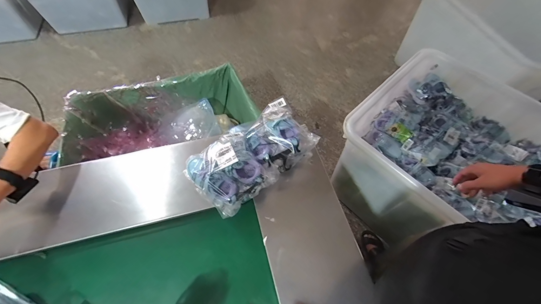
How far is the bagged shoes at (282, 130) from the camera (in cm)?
71.3
